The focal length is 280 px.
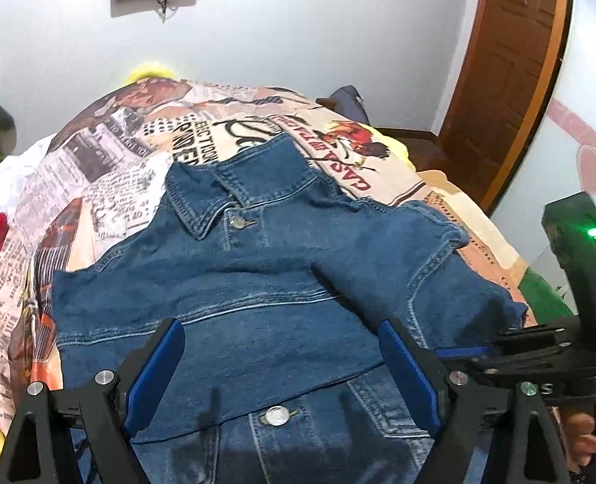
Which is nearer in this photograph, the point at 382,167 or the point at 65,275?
the point at 65,275

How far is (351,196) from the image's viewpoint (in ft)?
1.28

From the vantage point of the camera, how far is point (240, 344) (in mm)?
217

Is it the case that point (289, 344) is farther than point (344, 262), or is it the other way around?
point (344, 262)

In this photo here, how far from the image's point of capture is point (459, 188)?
165.7 centimetres

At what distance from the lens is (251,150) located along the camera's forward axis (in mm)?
333

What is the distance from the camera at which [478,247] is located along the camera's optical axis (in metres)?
0.35

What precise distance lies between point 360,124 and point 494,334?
553 millimetres

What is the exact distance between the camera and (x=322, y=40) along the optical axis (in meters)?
1.25

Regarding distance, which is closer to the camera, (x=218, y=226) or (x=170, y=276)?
(x=170, y=276)

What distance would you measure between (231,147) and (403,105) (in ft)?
6.18

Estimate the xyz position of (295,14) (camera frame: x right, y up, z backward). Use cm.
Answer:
(0.8, 120.9, -108.9)

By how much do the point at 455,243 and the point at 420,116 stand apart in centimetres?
212.0

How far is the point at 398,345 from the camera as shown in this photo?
8.7cm

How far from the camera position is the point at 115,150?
1.486ft

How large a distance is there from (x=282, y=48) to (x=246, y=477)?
1.63 meters

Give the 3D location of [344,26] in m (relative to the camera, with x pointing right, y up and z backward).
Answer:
(0.293, 1.248, -1.208)
